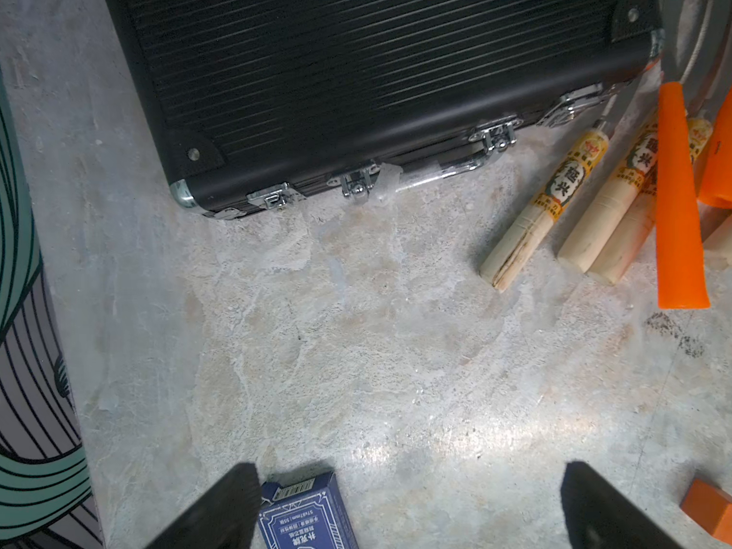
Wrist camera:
Relative to my gripper, is the black case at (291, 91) on the left or the right? left
Relative to my gripper, is the small orange cube on the left or the right? right
how far till the fingertips are even with the small orange cube
Use mm. A rough figure will do. around 89 millimeters
How much farther forward along the gripper's pointing direction is the black case than the fingertips in mm? A rough figure will do. around 145 millimeters
Looking at this wrist-camera photo, should the end effector go up or down to be pointed right at the small orange cube? down
